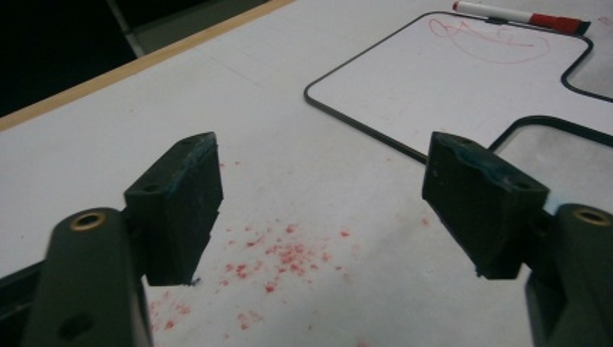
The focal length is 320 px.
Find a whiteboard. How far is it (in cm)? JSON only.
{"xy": [463, 74], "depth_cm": 26.1}
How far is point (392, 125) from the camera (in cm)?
23.2
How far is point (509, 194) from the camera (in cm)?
7.6
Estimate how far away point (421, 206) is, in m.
0.184
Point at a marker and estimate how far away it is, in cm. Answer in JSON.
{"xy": [568, 25], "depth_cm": 27.5}
